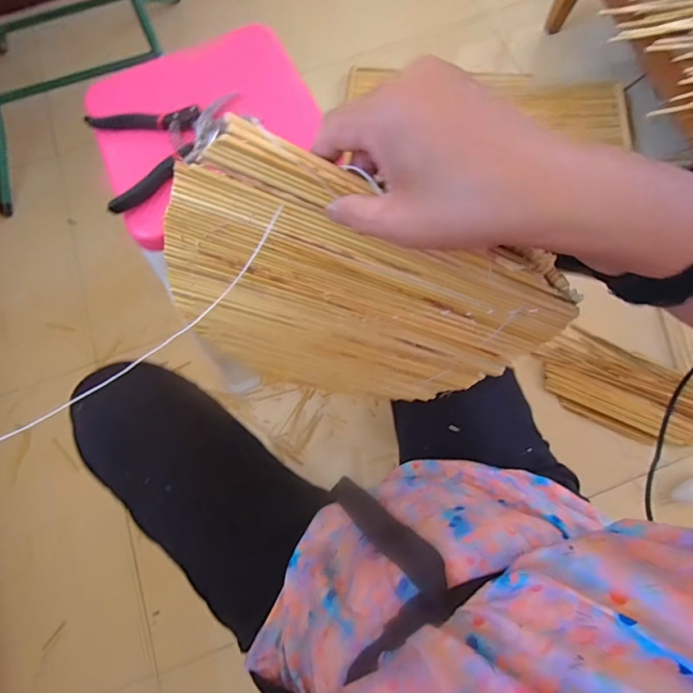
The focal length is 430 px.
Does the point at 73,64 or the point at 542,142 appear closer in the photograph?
the point at 542,142

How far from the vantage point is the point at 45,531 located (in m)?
0.772

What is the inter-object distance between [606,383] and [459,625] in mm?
679

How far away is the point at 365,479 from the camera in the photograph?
32.13 inches

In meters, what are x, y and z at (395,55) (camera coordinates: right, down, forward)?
(0.150, -0.885, 1.330)

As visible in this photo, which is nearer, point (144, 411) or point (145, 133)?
point (144, 411)

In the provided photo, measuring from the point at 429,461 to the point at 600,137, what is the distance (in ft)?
2.878

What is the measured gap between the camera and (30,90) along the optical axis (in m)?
1.146

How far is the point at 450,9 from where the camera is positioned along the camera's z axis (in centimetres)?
122.4

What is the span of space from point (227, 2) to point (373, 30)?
16.96 inches

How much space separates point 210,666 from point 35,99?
1.401 metres

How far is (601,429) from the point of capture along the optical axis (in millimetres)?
793

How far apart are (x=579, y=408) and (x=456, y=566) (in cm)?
60.2

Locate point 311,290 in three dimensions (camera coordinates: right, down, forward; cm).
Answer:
(-2.6, -4.2, 32.3)

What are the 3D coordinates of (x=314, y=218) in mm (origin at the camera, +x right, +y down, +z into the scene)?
(-19, -76, 259)

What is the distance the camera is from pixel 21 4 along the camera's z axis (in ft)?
3.096

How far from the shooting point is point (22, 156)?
105.1cm

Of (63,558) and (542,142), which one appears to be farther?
(63,558)

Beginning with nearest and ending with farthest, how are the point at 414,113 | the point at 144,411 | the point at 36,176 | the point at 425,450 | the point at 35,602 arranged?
the point at 414,113 < the point at 144,411 < the point at 425,450 < the point at 35,602 < the point at 36,176

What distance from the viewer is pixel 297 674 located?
0.375 m

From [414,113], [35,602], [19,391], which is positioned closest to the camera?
[414,113]

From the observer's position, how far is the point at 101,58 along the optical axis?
119.1 cm

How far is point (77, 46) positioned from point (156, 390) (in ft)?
4.014
